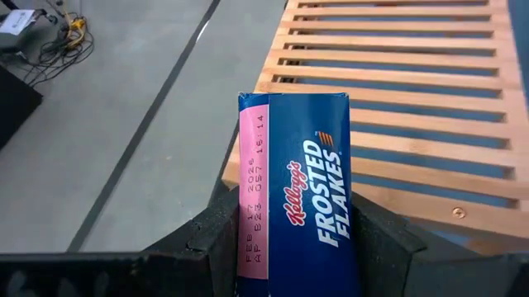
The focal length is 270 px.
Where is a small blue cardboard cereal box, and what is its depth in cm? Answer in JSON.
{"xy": [296, 262], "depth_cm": 8.1}
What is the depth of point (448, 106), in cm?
24.7
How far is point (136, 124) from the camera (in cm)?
167.7
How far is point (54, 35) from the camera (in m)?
2.393
